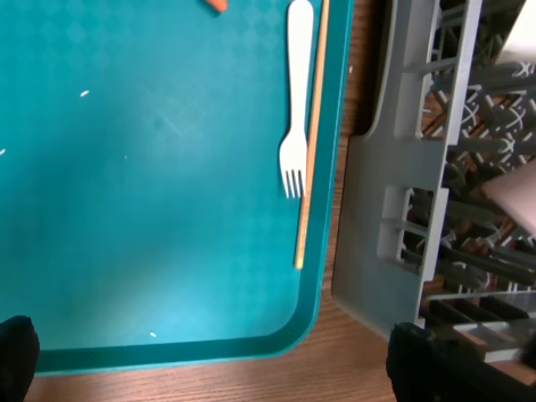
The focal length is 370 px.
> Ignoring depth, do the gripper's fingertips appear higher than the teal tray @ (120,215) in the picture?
No.
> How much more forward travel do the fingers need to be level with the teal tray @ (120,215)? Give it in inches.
7.7 in.
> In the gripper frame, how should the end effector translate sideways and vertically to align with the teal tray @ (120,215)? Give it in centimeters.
Left by 7.6 cm, down by 6.7 cm.
